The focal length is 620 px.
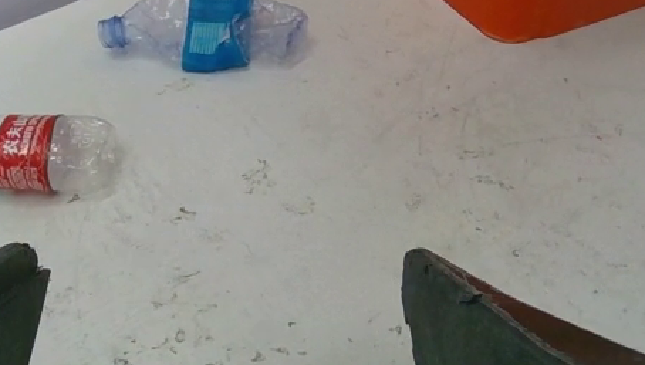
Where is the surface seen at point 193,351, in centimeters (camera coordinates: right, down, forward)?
(-8.7, 11.4, 40.4)

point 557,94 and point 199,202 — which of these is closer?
point 199,202

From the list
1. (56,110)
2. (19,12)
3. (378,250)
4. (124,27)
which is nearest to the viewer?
(378,250)

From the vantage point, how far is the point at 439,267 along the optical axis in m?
0.13

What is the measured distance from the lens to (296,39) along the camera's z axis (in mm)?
609

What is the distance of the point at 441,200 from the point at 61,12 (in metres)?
0.46

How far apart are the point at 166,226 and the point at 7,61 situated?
290 millimetres

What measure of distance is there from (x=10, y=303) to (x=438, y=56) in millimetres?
546

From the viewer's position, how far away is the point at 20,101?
562 millimetres

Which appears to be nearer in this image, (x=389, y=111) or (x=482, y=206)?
(x=482, y=206)

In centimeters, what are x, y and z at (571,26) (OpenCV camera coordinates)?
(24.1, -15.3, 63.9)

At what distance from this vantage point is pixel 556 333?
0.10 meters

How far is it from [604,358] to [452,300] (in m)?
0.03

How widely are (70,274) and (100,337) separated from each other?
61 millimetres

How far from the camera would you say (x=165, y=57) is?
0.61 meters

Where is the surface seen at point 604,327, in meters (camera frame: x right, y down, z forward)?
(0.183, 0.095, 0.429)

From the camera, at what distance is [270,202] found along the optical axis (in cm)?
49.1

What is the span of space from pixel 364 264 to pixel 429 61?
0.804 feet

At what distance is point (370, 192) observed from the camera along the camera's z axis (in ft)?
1.64

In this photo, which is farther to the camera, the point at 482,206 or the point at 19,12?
the point at 19,12

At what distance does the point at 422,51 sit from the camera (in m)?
0.62

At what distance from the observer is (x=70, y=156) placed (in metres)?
0.46

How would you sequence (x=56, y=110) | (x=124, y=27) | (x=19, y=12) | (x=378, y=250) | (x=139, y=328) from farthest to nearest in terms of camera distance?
(x=19, y=12), (x=124, y=27), (x=56, y=110), (x=378, y=250), (x=139, y=328)
